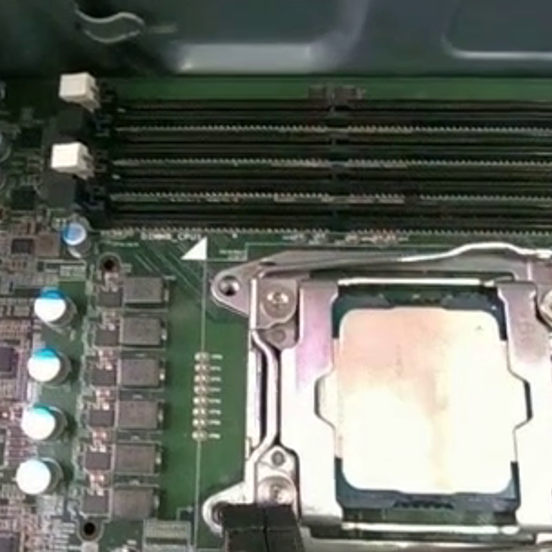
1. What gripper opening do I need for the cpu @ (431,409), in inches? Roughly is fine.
Probably around 2 inches.
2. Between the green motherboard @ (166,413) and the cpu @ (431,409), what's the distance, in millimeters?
I get 64 millimeters.
